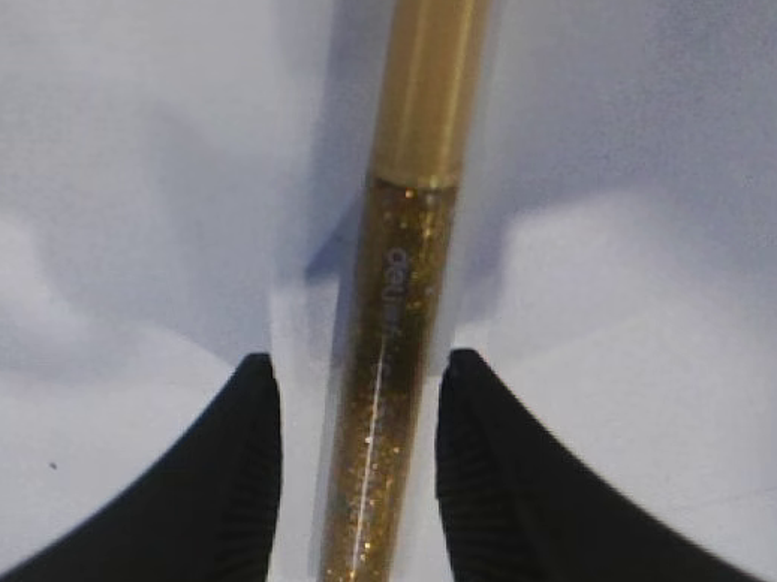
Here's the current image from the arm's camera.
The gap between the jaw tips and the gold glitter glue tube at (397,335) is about 0.01 m.
